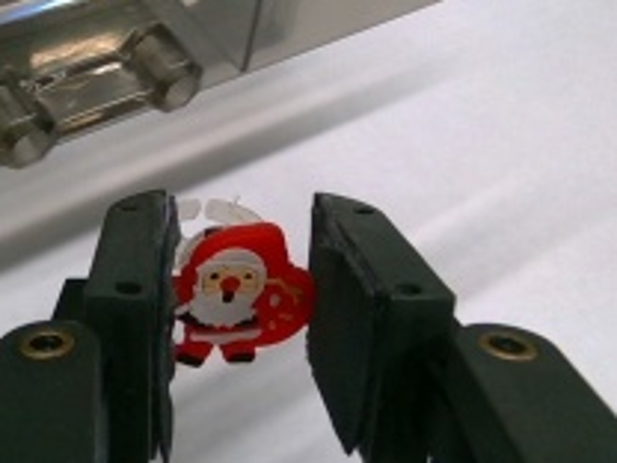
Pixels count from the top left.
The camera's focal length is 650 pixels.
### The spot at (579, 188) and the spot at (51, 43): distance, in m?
0.187 m

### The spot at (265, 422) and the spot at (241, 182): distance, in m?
0.076 m

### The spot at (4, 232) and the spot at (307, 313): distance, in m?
0.108 m

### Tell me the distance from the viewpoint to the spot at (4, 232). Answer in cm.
16.8 cm

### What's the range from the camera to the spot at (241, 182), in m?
0.199 m

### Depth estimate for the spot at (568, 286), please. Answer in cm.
20.2 cm

